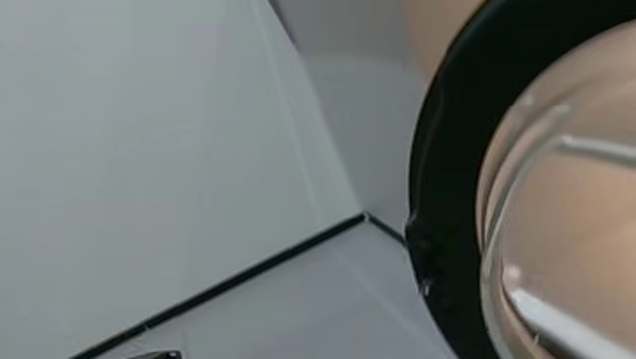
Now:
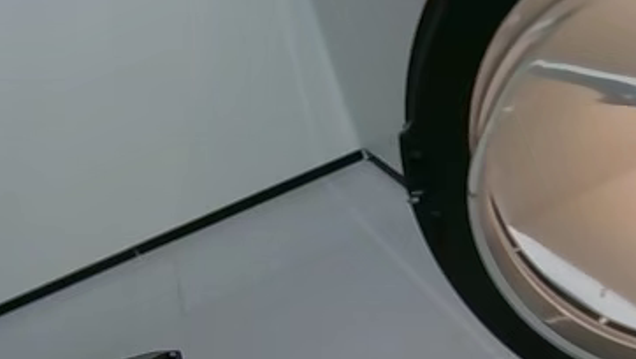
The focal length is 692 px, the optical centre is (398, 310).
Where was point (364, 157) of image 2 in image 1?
[365, 219]
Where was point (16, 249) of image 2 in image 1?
[25, 332]
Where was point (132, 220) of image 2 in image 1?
[139, 297]
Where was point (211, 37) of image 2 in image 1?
[209, 115]
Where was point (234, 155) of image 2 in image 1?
[237, 226]
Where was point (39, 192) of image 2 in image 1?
[46, 276]
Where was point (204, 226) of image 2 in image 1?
[211, 298]
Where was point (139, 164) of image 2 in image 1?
[144, 241]
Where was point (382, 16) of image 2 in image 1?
[375, 87]
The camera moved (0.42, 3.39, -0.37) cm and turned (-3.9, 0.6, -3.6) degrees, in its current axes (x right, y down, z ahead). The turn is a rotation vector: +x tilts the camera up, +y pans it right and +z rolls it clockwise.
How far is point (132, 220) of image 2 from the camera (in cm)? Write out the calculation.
In image 1: (139, 297)
Lens distortion: small
Without the rotation = (139, 297) rotated by (3.9, -0.6, 3.6) degrees = (132, 233)
Shift in y = 233 - 220 = 13 px
Pixels from centre = 233 - 310 = -77 px
Depth = (focal length * move down - pixels from centre * move ahead) / shift = (692 * 3.39 - (-77) * (-0.37)) / 13 = (2345.88 - 28.49) / 13 = 2317.39 / 13 = 178.3 cm
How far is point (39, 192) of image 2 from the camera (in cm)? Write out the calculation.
In image 1: (46, 276)
Lens distortion: small
Without the rotation = (46, 276) rotated by (3.9, -0.6, 3.6) degrees = (39, 206)
Shift in y = 206 - 192 = 14 px
Pixels from centre = 206 - 310 = -104 px
Depth = (focal length * move down - pixels from centre * move ahead) / shift = (692 * 3.39 - (-104) * (-0.37)) / 14 = (2345.88 - 38.48) / 14 = 2307.4 / 14 = 164.8 cm
